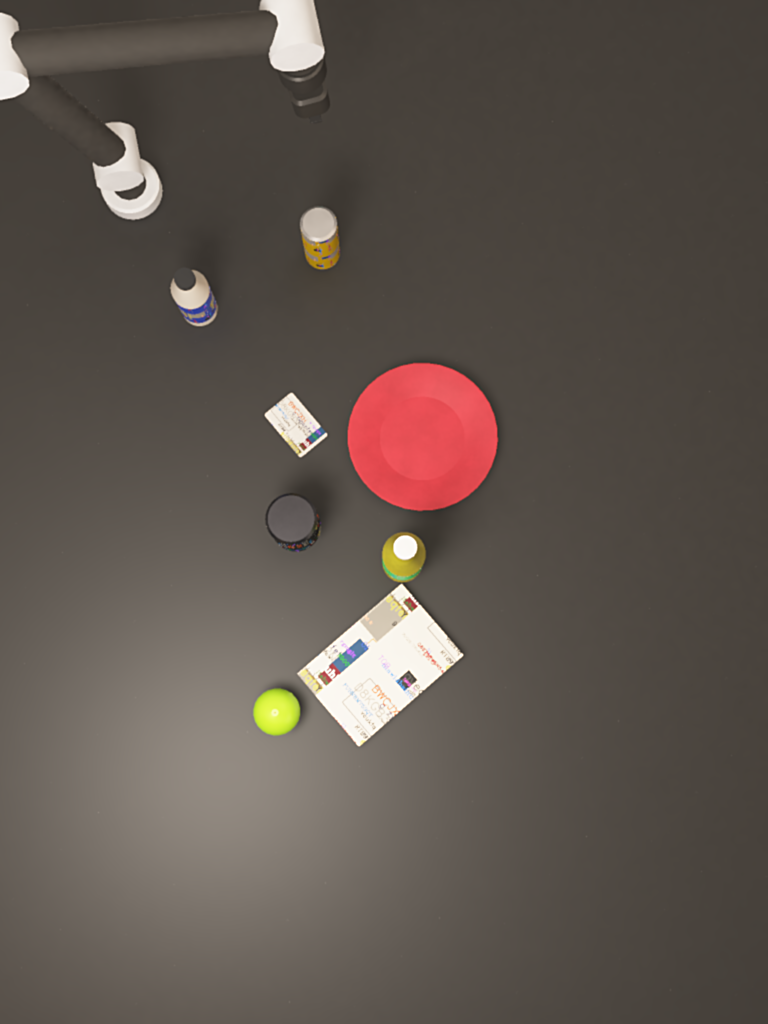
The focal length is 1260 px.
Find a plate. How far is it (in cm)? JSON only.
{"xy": [422, 436], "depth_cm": 189.8}
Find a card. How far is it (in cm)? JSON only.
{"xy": [295, 425], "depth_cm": 190.3}
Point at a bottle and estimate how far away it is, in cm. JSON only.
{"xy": [403, 557], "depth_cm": 164.7}
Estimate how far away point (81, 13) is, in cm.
198.6
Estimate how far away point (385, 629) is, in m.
1.853
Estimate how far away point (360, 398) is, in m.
1.888
